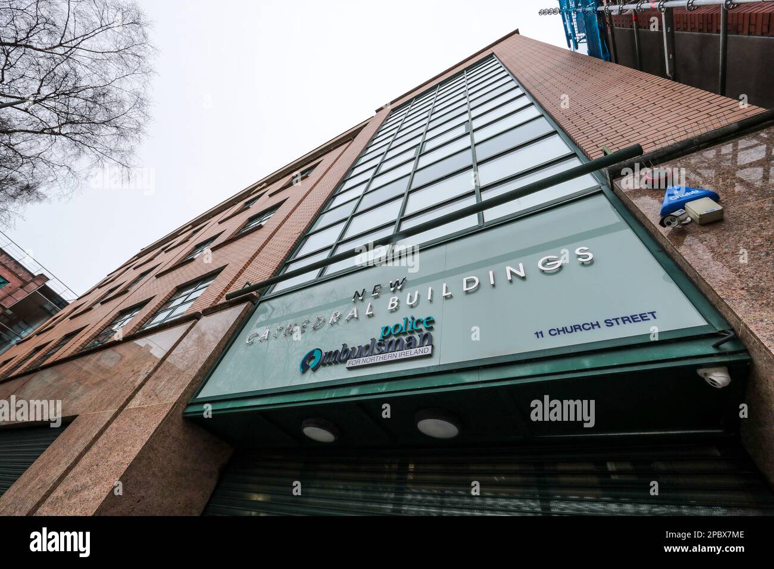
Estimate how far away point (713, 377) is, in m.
2.14
